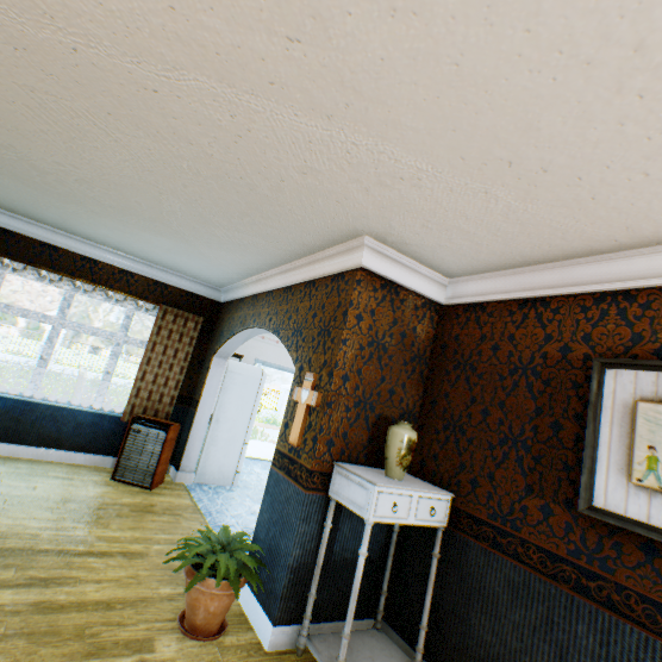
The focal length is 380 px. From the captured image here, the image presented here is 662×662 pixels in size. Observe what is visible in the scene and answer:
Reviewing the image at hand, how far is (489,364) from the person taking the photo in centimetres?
322

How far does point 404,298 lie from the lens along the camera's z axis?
3.62 meters

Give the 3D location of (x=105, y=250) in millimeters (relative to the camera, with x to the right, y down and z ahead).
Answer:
(-3488, -1249, 5682)

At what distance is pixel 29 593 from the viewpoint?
2.72m

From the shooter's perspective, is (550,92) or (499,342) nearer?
(550,92)

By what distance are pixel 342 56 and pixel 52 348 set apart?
595cm

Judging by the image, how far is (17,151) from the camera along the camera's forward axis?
3106 mm

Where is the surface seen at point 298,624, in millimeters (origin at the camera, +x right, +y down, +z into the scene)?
(-255, 2211, 2987)

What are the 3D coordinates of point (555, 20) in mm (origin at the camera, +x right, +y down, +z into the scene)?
(734, -1020, 1234)

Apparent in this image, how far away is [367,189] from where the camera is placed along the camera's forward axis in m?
2.48

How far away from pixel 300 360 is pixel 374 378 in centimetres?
76

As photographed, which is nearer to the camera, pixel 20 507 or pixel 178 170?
pixel 178 170

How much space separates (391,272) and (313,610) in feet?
9.17

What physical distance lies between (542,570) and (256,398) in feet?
16.6

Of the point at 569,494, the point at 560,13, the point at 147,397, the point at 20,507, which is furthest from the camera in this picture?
the point at 147,397

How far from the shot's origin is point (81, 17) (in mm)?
1603

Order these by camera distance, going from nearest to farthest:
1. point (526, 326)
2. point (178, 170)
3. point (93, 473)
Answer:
1. point (178, 170)
2. point (526, 326)
3. point (93, 473)

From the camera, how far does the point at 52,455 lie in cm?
542

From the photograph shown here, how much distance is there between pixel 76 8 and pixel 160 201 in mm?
1971

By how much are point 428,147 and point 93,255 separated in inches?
219

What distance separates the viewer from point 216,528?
4696mm

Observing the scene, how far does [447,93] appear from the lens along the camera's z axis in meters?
1.60

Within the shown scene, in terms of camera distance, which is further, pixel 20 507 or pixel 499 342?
pixel 20 507
